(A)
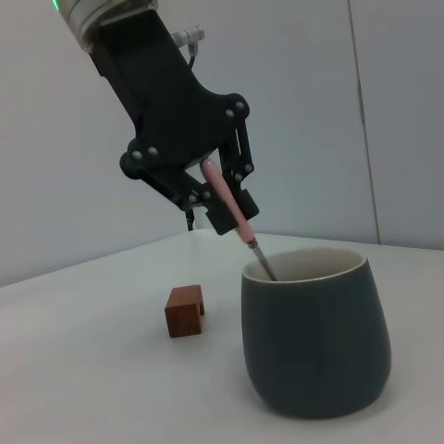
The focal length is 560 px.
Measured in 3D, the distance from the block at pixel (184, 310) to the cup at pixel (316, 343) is 0.217 metres.
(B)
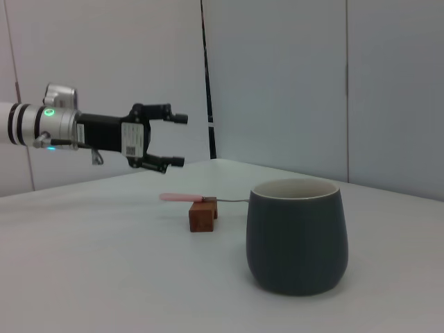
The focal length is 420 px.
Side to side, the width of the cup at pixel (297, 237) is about 0.093 metres.
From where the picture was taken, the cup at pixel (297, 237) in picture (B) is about 0.365 metres away.
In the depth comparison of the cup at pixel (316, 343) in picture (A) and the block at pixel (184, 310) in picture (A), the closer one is the cup.
